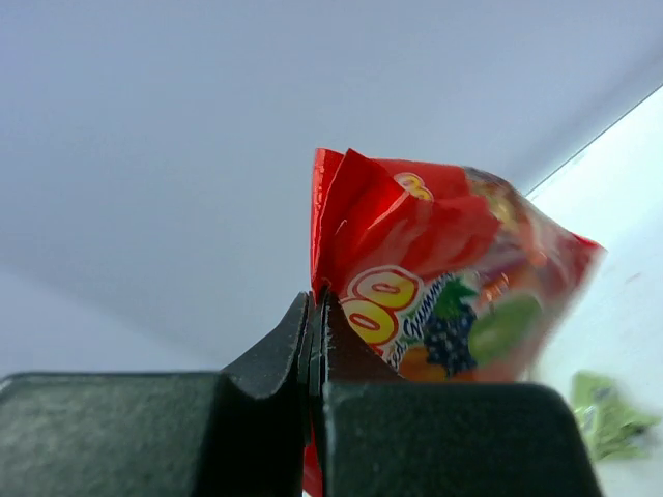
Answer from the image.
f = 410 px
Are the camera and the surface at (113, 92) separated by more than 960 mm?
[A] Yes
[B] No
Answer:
[B] No
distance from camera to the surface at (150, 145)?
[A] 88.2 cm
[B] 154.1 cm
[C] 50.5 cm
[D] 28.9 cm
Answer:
[C] 50.5 cm
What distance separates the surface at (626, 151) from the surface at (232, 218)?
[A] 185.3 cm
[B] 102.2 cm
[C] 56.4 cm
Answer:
[C] 56.4 cm
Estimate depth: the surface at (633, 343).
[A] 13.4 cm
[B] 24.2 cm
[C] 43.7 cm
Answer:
[C] 43.7 cm
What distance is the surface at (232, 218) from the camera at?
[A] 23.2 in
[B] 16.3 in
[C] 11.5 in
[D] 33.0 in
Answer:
[A] 23.2 in
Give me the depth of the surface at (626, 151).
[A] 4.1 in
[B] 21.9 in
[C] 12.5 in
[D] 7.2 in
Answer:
[B] 21.9 in
